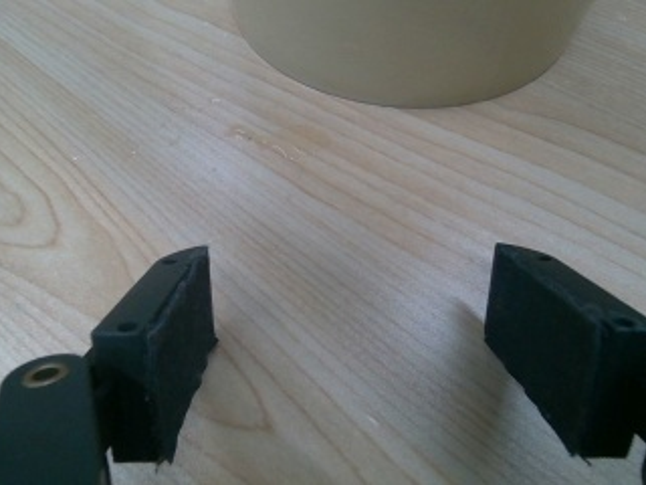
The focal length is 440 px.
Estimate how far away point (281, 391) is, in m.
0.099
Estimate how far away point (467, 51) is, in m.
0.127
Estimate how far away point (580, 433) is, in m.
0.064
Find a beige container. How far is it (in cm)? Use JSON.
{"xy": [410, 51], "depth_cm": 12.6}
